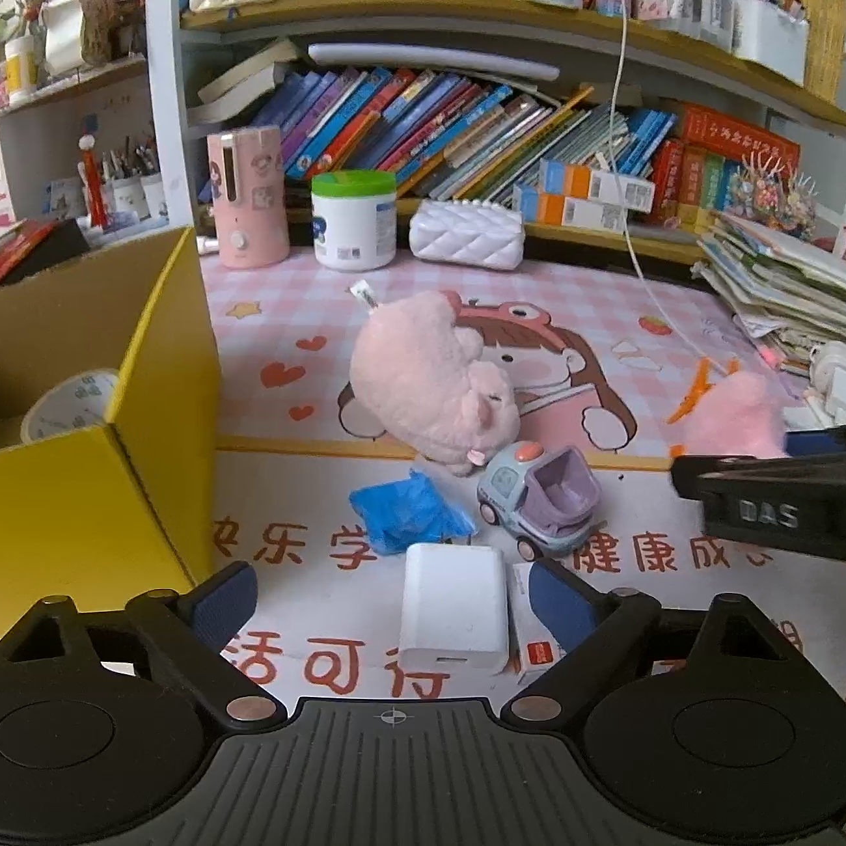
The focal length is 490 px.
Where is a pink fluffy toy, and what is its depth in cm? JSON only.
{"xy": [420, 374], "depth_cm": 25.5}
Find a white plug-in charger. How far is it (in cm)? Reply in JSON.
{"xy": [453, 612], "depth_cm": 18.7}
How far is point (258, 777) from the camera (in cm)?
4.6
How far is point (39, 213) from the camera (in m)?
0.65
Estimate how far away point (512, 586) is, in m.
0.21
